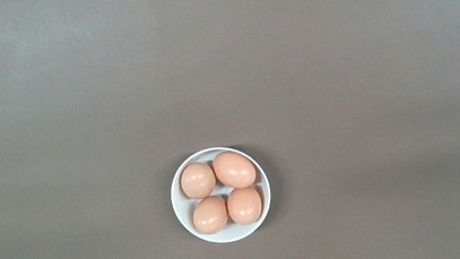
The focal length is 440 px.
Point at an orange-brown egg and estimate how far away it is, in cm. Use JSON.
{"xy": [244, 205], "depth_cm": 50.3}
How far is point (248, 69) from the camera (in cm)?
54.4
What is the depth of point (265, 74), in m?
0.545
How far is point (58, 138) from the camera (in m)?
0.561
